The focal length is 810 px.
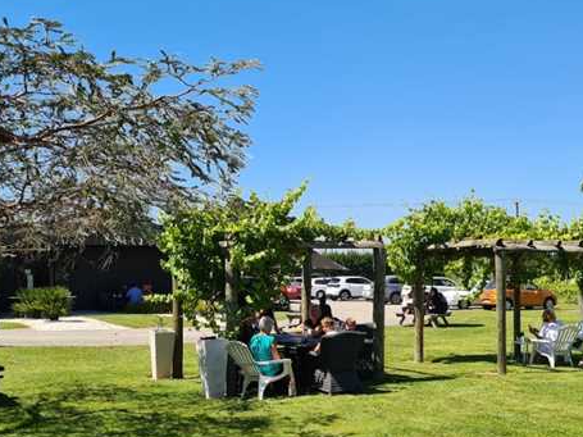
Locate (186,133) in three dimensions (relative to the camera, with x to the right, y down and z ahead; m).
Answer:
(-0.84, -0.67, 6.65)

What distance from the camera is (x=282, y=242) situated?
39.8 ft

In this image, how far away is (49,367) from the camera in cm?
1501

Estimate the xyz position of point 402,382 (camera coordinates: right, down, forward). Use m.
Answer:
(1.81, 2.66, 12.90)

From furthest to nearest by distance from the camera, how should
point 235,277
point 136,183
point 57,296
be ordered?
point 57,296
point 235,277
point 136,183

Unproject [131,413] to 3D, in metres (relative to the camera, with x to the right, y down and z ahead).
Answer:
(-2.00, 2.43, 9.99)

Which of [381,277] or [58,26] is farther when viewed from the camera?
[381,277]

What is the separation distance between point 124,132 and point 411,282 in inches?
414

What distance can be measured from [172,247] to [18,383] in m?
3.36

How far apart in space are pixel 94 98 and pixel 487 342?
51.7 feet

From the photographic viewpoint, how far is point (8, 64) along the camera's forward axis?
6.18 metres

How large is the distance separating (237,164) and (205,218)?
505 centimetres

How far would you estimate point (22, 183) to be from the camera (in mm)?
7742

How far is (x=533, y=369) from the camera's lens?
1461cm

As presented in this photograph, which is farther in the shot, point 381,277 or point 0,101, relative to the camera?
point 381,277

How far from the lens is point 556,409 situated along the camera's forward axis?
10161mm

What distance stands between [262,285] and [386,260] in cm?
434

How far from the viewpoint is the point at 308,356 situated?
1180 cm

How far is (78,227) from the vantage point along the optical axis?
8.13 metres

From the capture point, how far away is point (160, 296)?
13151mm

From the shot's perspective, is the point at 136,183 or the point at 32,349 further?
the point at 32,349

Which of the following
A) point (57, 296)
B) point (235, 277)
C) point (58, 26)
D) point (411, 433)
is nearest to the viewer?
point (58, 26)

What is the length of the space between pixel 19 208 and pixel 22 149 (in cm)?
115
